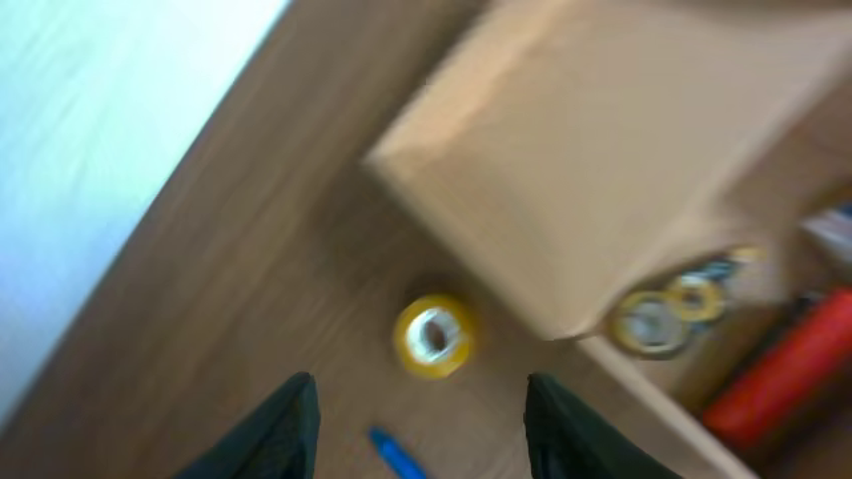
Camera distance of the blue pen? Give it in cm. 32.6
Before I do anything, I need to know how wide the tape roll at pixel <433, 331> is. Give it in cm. 5.9
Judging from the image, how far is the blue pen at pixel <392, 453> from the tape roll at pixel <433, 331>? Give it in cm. 10.0
